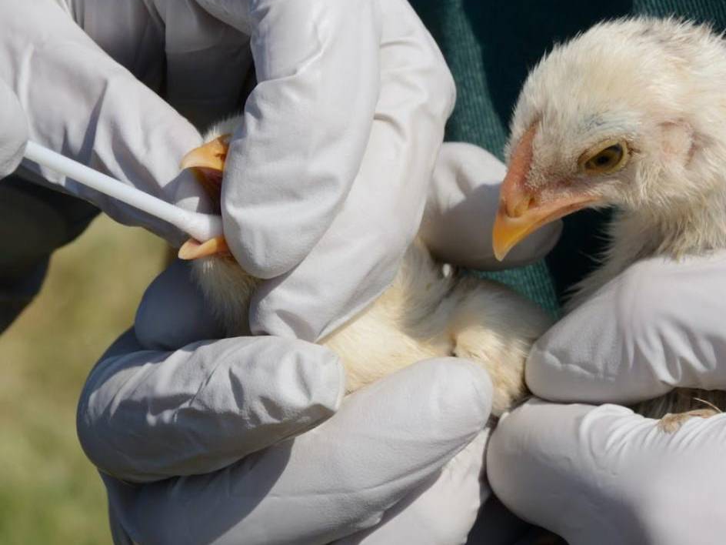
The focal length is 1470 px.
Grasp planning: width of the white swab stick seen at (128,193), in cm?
0.3 cm
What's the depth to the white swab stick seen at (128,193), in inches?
9.4 in
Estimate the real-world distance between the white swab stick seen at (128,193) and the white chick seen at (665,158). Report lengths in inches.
3.7 in
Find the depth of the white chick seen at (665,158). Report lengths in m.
0.261 m
